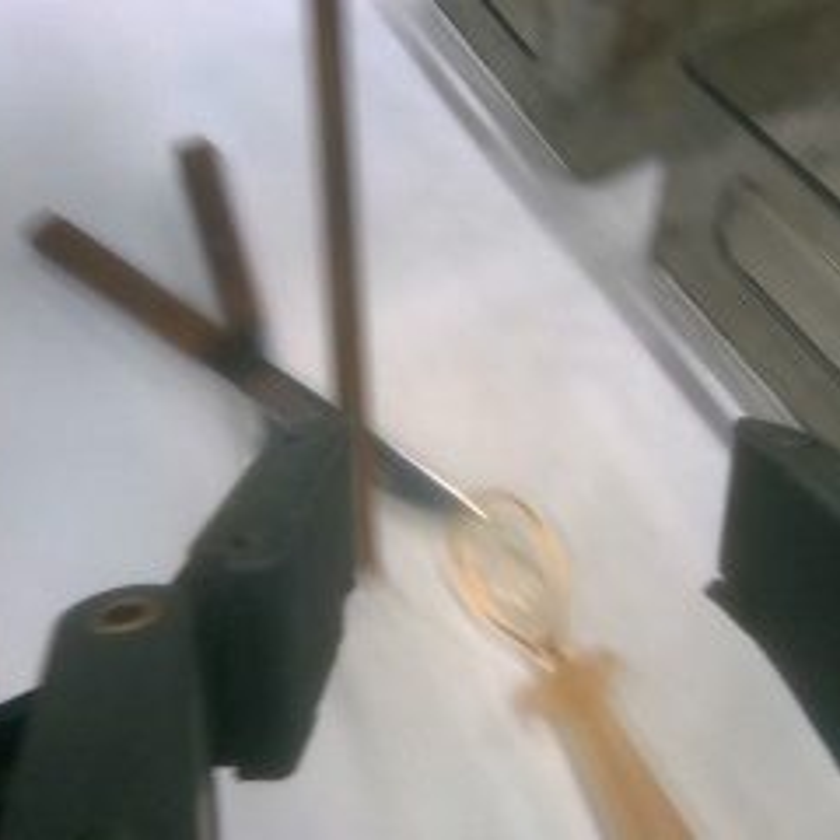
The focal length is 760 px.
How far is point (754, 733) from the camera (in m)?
0.20
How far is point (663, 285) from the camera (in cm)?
26.8
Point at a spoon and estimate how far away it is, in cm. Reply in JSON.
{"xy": [512, 568], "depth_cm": 22.0}
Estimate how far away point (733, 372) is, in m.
0.25
